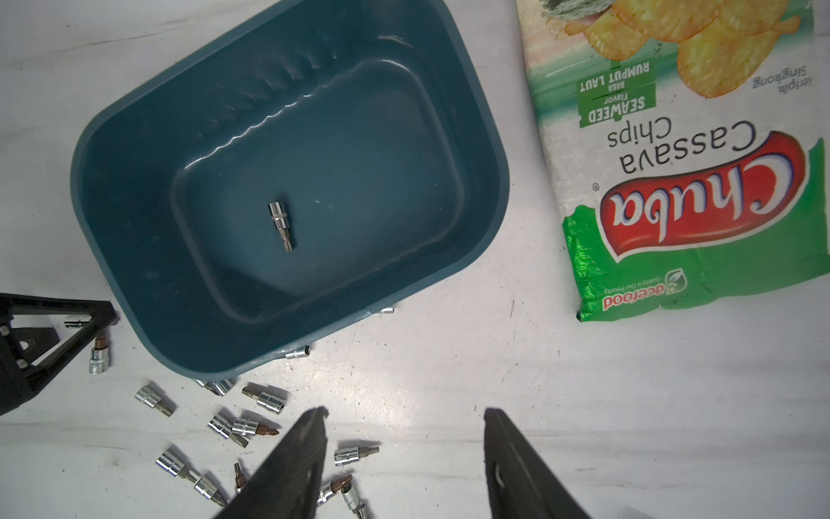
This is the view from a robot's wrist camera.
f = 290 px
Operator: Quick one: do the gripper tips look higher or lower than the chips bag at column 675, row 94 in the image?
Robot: In the image, the gripper tips appear lower than the chips bag at column 675, row 94.
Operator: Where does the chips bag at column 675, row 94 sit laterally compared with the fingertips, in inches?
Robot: For the chips bag at column 675, row 94: 7.2 inches to the right.
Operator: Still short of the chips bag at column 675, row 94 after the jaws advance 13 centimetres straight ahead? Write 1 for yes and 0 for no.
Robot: 1
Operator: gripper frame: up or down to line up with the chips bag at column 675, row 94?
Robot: For pointing at the chips bag at column 675, row 94, the required vertical shift in the gripper's own frame is up.
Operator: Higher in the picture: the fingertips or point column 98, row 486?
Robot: In the picture, the fingertips appear higher than point column 98, row 486.
